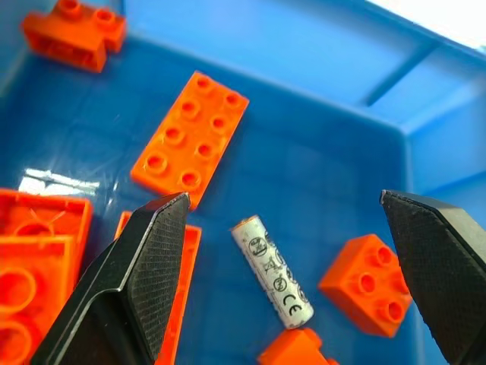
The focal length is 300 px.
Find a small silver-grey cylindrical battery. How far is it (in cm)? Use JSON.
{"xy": [272, 271], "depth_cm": 12.1}
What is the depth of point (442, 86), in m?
0.155
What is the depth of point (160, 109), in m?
0.147
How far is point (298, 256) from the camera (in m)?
0.141
